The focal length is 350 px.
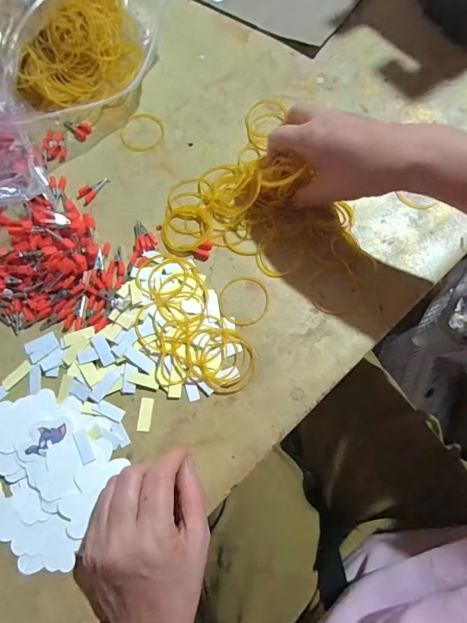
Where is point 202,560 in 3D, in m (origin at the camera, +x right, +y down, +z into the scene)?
(-0.023, 0.185, 0.262)

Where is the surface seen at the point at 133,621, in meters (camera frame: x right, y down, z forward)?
(-0.068, 0.212, 0.241)

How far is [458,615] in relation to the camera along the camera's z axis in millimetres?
239

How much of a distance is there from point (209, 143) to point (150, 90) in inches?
3.89

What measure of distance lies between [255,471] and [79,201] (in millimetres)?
356

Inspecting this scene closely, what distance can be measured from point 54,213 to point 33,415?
0.194 meters

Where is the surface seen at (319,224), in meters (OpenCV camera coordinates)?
(0.088, -0.088, 0.359)

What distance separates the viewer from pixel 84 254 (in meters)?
0.343

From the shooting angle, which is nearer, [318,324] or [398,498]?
[318,324]

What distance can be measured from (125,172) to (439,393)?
0.980 meters

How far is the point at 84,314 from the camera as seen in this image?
1.102 ft

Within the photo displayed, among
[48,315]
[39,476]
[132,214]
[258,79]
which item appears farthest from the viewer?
[258,79]

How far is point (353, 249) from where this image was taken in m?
0.357

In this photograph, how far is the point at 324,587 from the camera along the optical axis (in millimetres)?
361

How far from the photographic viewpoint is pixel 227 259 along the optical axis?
0.358 m

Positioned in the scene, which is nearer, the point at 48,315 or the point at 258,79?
the point at 48,315

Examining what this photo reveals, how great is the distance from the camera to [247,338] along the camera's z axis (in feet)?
1.096

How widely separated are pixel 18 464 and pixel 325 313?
11.88 inches

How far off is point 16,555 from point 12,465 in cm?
6.9

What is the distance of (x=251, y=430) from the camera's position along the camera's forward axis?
31.1cm

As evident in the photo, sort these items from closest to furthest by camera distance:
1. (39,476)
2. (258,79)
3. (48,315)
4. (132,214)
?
1. (39,476)
2. (48,315)
3. (132,214)
4. (258,79)

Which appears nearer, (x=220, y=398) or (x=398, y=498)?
(x=220, y=398)

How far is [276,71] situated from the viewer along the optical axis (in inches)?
16.47
